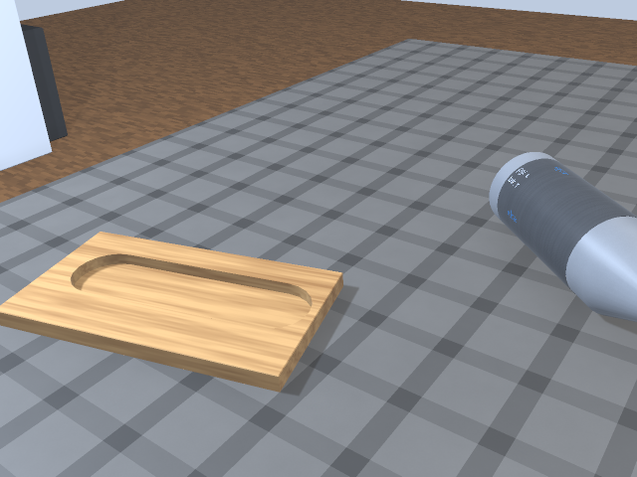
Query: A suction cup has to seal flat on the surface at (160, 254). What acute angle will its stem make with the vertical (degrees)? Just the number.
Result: 1
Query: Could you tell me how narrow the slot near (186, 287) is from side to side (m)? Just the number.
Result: 0.053
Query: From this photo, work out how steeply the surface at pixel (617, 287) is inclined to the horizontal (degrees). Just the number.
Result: 77
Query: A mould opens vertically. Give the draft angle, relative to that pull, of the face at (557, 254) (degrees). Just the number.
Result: 3
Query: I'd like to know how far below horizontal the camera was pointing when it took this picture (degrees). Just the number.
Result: 29
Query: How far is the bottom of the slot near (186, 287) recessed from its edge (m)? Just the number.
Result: 0.009
